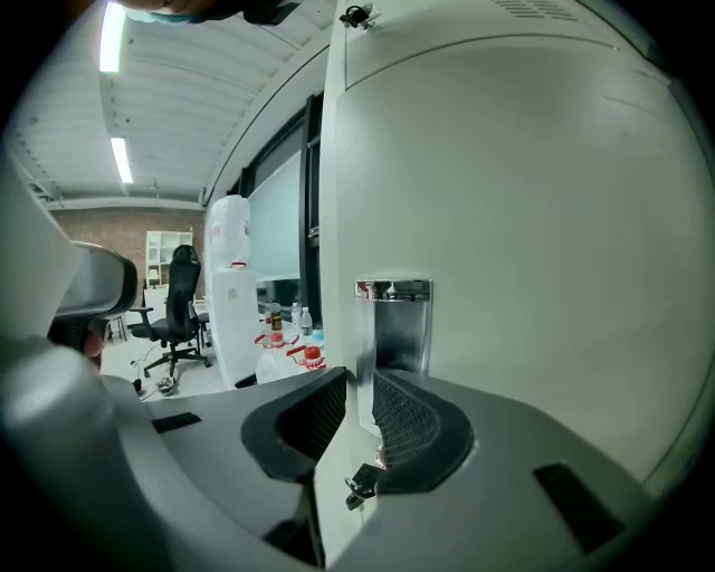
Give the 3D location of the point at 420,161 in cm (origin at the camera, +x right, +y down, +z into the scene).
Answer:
(3.8, -7.8, 8.9)

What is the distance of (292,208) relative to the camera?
142.4 centimetres

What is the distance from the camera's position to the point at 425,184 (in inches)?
3.55

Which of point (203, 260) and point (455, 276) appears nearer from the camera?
point (455, 276)

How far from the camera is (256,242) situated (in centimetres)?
189.7

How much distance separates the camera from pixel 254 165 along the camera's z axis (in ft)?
6.605

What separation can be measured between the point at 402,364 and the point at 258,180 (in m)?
2.805

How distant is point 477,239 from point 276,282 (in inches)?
73.47

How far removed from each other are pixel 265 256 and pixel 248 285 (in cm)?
99.3

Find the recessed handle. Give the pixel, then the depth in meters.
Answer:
(397, 323), 0.097 meters

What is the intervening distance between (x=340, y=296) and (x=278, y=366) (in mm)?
726

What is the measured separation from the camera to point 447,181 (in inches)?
3.24

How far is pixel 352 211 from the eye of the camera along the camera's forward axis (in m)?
0.111

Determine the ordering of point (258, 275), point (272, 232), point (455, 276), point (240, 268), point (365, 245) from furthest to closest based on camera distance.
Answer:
point (258, 275)
point (272, 232)
point (240, 268)
point (365, 245)
point (455, 276)

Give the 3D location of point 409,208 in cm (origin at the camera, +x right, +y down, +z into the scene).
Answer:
(3.0, -4.7, 9.6)

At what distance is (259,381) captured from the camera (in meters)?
0.696

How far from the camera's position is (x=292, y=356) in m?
0.625

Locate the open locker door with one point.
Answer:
(503, 202)

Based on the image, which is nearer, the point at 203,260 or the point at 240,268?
the point at 240,268
